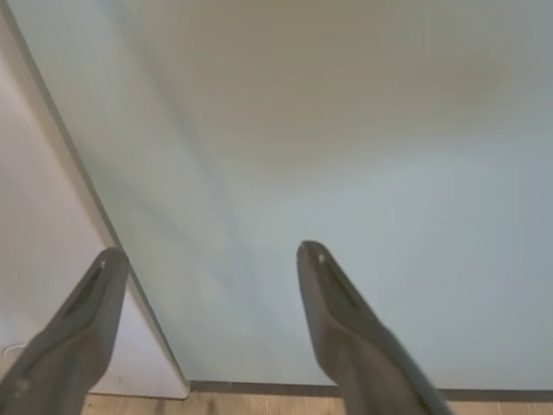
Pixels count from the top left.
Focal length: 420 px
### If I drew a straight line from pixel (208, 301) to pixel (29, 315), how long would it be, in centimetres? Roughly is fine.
about 15 cm

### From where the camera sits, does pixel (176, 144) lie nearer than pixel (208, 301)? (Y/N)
Y

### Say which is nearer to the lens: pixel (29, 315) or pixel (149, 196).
pixel (149, 196)

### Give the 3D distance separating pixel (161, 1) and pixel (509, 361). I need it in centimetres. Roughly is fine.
about 33 cm

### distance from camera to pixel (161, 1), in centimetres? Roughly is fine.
about 13 cm

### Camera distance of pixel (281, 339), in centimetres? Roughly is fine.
about 31 cm

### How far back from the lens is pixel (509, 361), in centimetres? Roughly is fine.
about 32 cm

